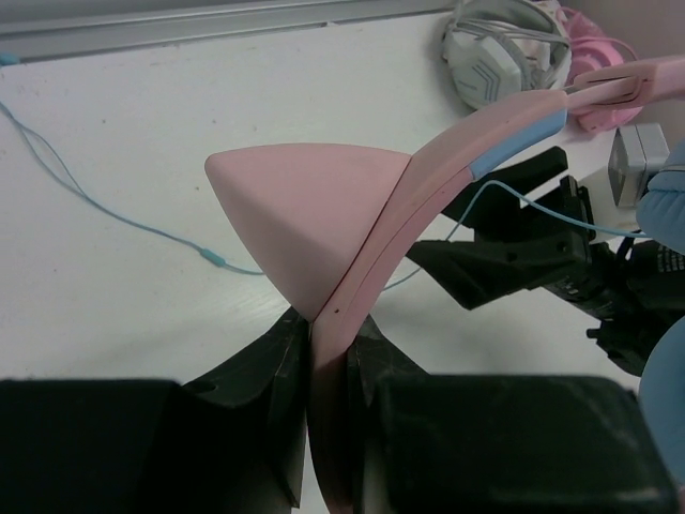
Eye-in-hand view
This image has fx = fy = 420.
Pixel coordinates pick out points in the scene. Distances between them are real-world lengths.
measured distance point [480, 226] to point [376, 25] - 37.0 cm
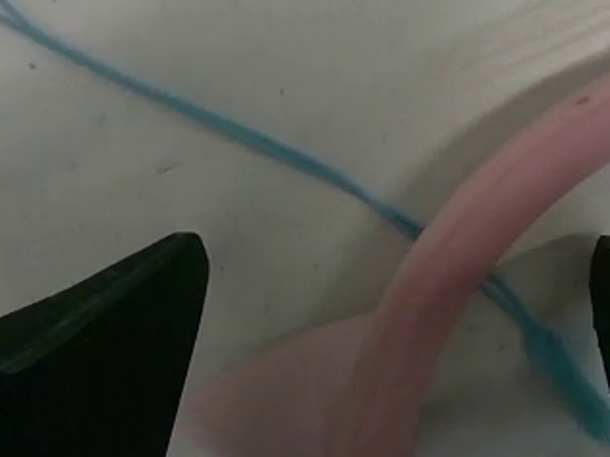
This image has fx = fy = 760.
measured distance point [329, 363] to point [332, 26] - 6.8 cm
